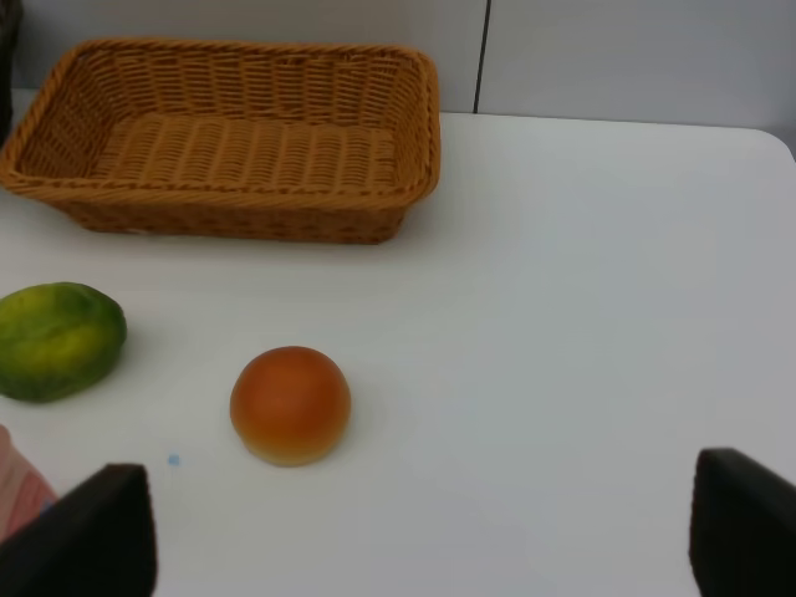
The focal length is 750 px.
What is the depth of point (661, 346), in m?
0.480
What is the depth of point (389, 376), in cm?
46.0
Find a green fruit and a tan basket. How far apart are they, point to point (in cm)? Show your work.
Green fruit: pixel (62, 330), depth: about 41.3 cm
Tan basket: pixel (291, 142), depth: about 61.4 cm
Offset in the image plane: about 17.6 cm
Depth offset = 61.4 - 41.3 = 20.1 cm
Distance = sqrt(offset in the image plane^2 + depth offset^2) = sqrt(17.6^2 + 20.1^2) = 26.7 cm
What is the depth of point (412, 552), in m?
0.384
